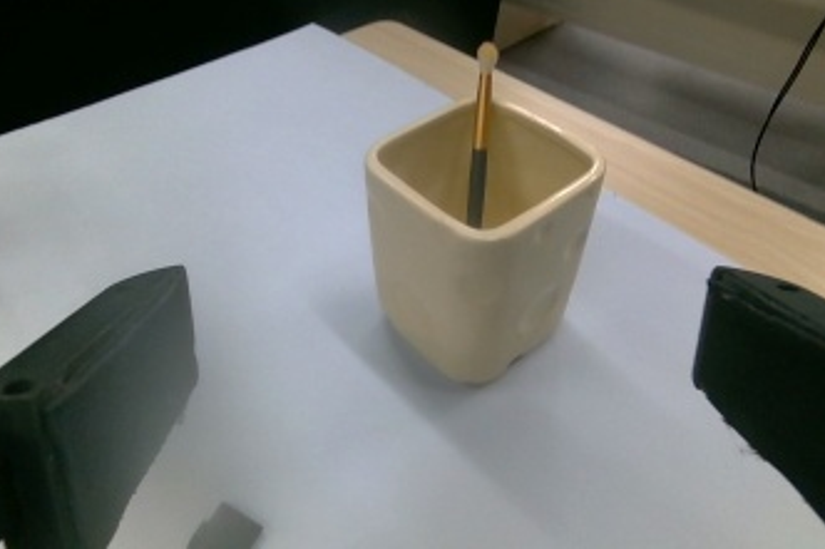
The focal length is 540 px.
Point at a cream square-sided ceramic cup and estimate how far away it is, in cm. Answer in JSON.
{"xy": [473, 284], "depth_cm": 21.4}
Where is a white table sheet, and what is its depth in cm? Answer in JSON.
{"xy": [197, 175], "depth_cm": 41.3}
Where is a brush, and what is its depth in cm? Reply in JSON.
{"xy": [488, 50], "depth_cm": 25.0}
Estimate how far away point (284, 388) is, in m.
0.281
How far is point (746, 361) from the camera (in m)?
0.078
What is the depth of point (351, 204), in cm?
38.1
